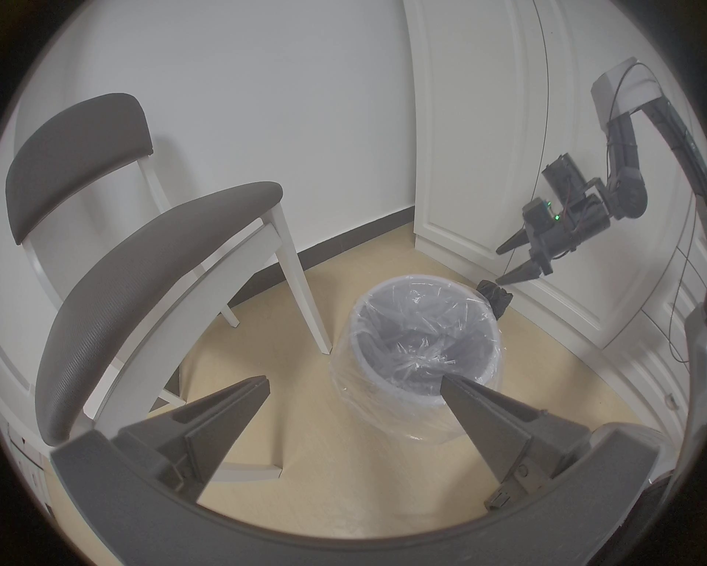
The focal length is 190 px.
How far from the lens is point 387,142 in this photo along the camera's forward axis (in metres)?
0.703

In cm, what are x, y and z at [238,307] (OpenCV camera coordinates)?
(-45.8, 9.7, 68.4)

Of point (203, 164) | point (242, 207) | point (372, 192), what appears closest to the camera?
point (242, 207)

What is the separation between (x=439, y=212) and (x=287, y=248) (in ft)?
1.838

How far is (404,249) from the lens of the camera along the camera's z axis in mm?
844

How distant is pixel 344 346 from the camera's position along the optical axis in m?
0.274

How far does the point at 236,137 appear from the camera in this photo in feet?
1.389

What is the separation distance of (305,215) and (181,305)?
62.3 centimetres

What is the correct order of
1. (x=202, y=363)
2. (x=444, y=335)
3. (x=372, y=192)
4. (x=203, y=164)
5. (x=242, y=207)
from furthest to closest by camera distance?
1. (x=372, y=192)
2. (x=202, y=363)
3. (x=203, y=164)
4. (x=444, y=335)
5. (x=242, y=207)

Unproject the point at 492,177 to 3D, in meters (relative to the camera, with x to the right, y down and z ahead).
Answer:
(0.375, -0.286, 0.399)

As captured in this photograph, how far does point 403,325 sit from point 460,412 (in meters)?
0.286

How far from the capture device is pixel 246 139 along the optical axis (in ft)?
1.448

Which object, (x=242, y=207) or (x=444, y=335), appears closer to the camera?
(x=242, y=207)

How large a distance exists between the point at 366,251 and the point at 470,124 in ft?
2.053

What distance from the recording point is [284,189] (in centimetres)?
59.5

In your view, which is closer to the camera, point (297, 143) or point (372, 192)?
point (297, 143)

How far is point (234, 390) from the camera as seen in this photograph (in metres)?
0.070

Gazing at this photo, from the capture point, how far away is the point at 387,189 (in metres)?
0.840

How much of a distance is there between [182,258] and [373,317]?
0.273 m

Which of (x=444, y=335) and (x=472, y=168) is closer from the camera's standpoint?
(x=444, y=335)

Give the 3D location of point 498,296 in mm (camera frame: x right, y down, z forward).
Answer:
(351, 33, 390)

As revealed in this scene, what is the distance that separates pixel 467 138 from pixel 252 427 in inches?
37.24

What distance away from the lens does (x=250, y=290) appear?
0.703 meters
